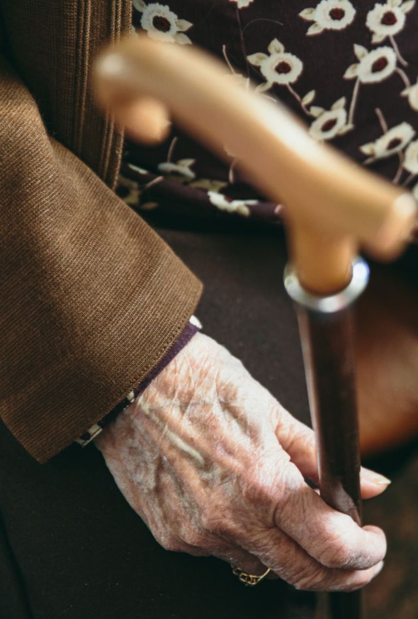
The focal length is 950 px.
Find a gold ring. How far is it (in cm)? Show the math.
Location: (249, 576)
Edges: (232, 573), (264, 578)
Apparent span = sqrt((264 - 232)^2 + (578 - 573)^2) = 32 px
Physical span ≈ 1.6 cm
Depth = focal length * physical span / apparent span = 950 * 1.6 / 32 = 47.5 cm
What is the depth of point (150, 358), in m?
0.478
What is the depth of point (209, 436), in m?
0.473
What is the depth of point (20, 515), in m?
0.501
